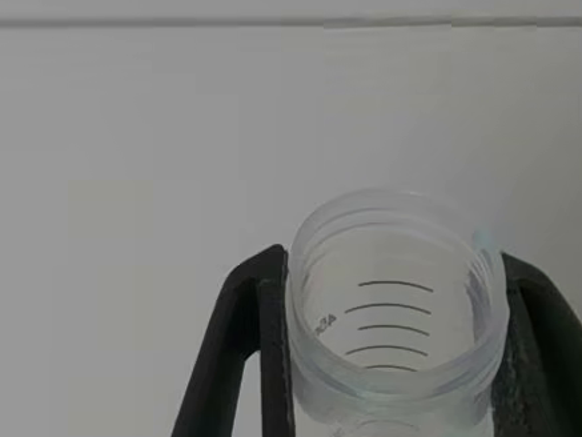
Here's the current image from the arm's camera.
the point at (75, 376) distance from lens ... 335 mm
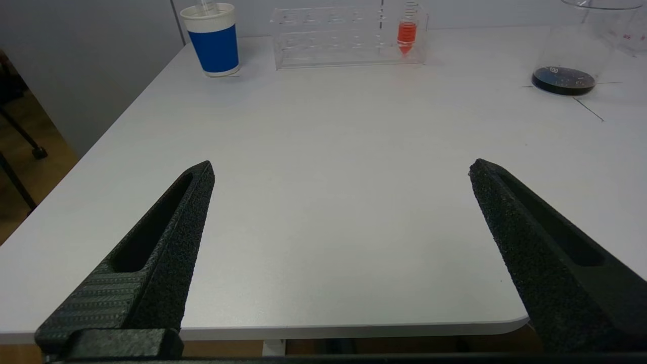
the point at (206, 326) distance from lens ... 221 mm
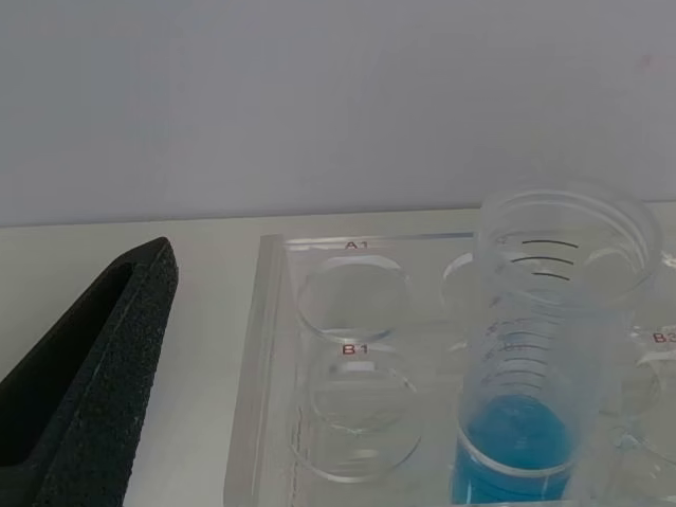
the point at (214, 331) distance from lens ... 288 mm
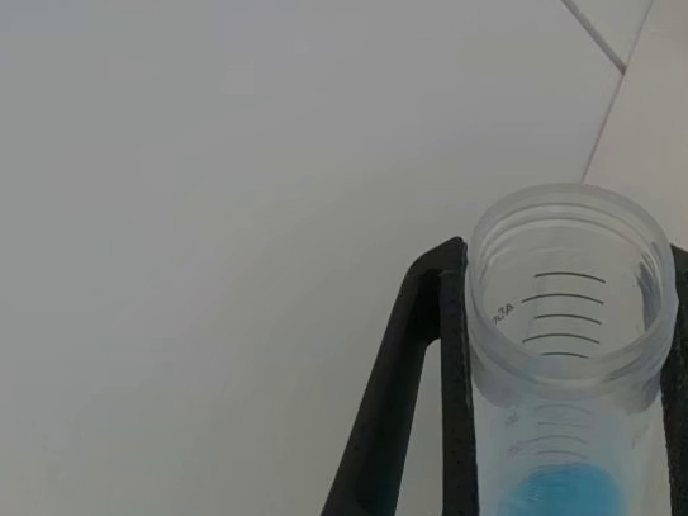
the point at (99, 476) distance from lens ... 292 mm
